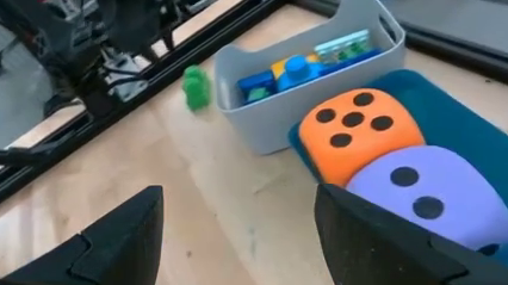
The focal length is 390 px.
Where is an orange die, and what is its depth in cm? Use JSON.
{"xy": [359, 125], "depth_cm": 30.1}
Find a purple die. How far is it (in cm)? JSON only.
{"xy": [420, 180], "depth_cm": 24.9}
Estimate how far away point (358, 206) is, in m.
0.09
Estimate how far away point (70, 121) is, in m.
0.69
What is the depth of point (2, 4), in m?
0.53
